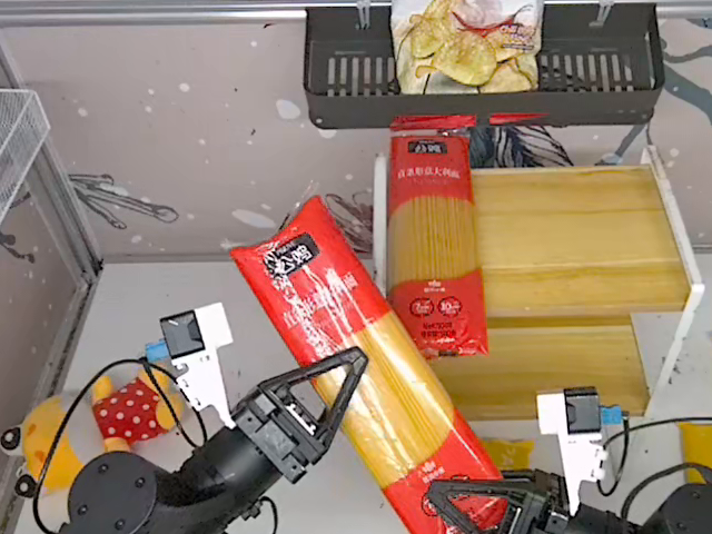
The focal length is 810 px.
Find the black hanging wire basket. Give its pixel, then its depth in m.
(602, 66), 0.959 m
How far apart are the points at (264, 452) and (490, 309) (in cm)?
26.2
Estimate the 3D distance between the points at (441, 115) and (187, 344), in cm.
46.6
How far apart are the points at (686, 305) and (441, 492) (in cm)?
28.8
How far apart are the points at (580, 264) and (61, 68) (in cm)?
72.0
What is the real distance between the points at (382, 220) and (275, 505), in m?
0.296
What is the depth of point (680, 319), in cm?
74.4
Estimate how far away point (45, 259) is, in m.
1.178
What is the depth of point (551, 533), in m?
0.575
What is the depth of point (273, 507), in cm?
60.7
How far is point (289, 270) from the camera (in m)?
0.602
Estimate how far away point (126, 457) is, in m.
0.509
